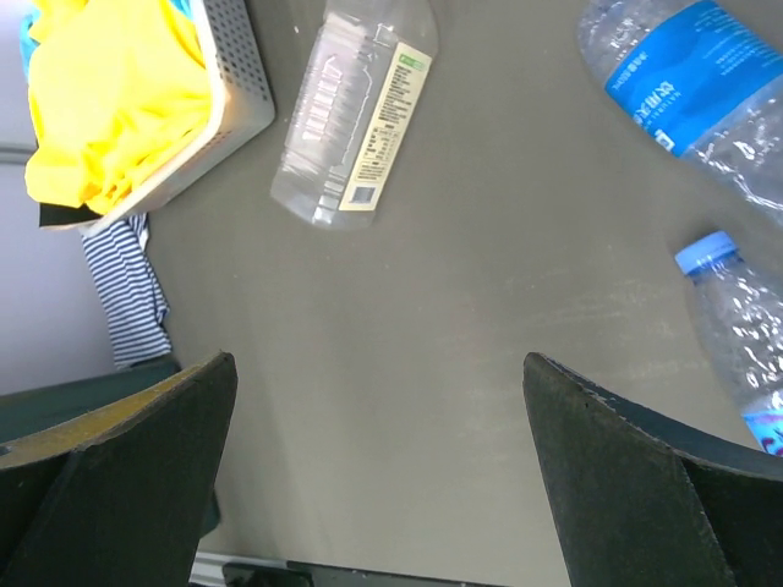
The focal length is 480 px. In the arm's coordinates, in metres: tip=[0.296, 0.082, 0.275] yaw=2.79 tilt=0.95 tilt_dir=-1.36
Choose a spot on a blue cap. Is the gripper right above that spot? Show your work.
Blue cap: at (707, 251)
Going straight down, the gripper lands at: (592, 295)
Error right in the image ≈ 0.074 m
Error up in the image ≈ 0.034 m
Image right, in the arm's axes = (cos(yaw), sin(yaw)) = (cos(2.79), sin(2.79)) = (-0.939, 0.344)
Image up, in the arm's axes = (-sin(yaw), cos(yaw)) = (-0.344, -0.939)
Move = error right × image right + error up × image up = 0.074 × (-0.939, 0.344) + 0.034 × (-0.344, -0.939) = (-0.081, -0.006) m
New position = tip + move = (0.296, 0.082) + (-0.081, -0.006) = (0.215, 0.076) m
Length of the move = √((-0.081)² + (-0.006)²) = 0.081 m
Lined up (within 0.02 m)? 0.081 ≥ 0.02, so no
